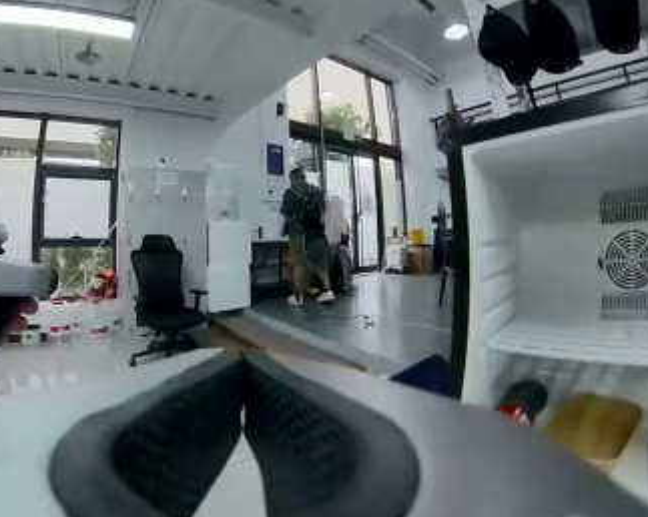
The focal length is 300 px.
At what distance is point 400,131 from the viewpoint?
6594 mm

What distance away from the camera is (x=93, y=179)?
2748 millimetres

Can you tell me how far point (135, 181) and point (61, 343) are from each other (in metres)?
1.82

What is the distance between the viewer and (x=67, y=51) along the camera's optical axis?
1.72 m

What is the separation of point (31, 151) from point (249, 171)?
275.7cm

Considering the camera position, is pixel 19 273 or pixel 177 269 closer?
pixel 19 273

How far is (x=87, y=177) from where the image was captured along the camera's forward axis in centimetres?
269.3

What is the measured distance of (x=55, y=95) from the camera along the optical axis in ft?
6.90

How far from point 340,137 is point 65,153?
4.43 meters

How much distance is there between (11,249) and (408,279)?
5468mm

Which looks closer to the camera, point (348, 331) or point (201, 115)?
point (348, 331)

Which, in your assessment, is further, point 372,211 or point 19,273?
point 372,211

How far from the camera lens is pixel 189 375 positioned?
88 mm

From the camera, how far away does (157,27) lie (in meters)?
1.79

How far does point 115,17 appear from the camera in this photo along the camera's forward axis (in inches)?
46.92

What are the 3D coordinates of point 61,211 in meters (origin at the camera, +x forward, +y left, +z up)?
(2.541, 2.900, 0.419)

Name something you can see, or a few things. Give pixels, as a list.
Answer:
- container (598, 429)

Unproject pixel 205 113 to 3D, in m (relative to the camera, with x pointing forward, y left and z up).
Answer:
(3.326, 1.458, 1.839)
